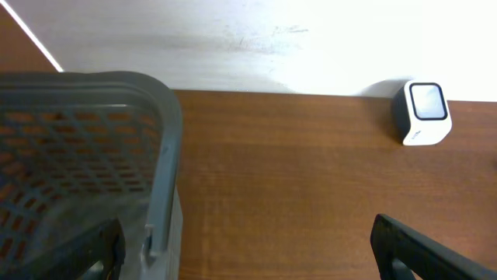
The grey basket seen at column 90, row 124 has a depth from the camera of 11.2 inches.
The arm's lateral step to align the jaws with the grey basket is 7.1 inches left.
